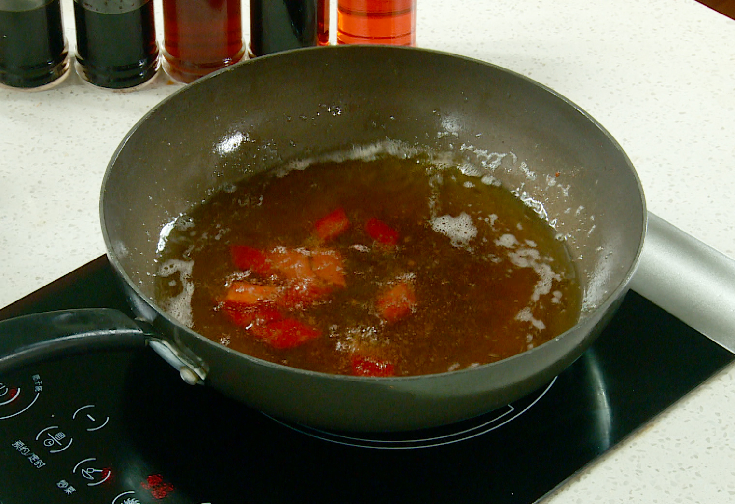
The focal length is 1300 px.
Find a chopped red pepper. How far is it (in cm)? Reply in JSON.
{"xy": [287, 333], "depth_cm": 75.1}
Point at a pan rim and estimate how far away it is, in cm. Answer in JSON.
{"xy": [364, 379], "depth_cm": 63.1}
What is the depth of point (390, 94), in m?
0.903
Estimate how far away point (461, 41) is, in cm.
103.1
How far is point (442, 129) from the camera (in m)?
0.909
